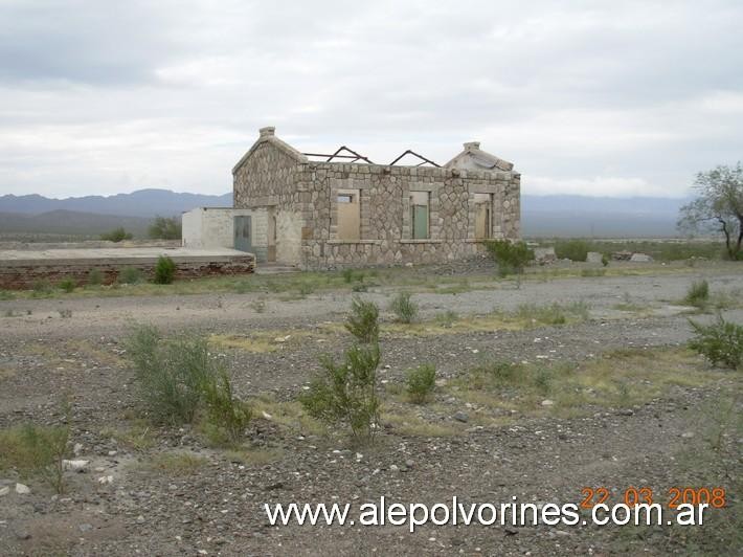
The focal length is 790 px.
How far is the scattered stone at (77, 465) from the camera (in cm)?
560.5
